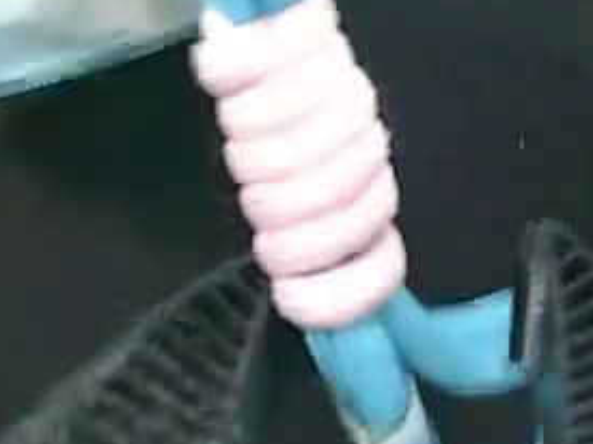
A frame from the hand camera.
How far does the camera sit from pixel <294, 212>?
(1) 1.6 centimetres (2) 3.2 centimetres (3) 12.2 centimetres (4) 6.2 centimetres

(3)

How much extra distance from the camera does pixel <505, 171> have compared with the pink bead at <305, 164>?
(1) 59.0 centimetres (2) 16.9 centimetres (3) 31.6 centimetres

(2)

Judging by depth only, is pixel <283, 236> nearer to the viewer than pixel <529, 33>?
(1) Yes (2) No

(1)

What's the depth of pixel <458, 82> in this frame?
(1) 29.7 centimetres (2) 42.6 centimetres

(1)

Pixel <425, 106> closer than 37 centimetres to the lens?
(1) No (2) Yes

(2)

Quick one: depth of pixel <164, 391>?
(1) 21.1 centimetres (2) 10.7 centimetres (3) 5.4 centimetres (4) 41.8 centimetres

(2)

Estimate, in the real 3D scene, the distance from pixel <529, 33> to the pink bead at <305, 164>.
(1) 34.3 centimetres (2) 20.2 centimetres (3) 11.9 centimetres (4) 7.0 centimetres

(2)

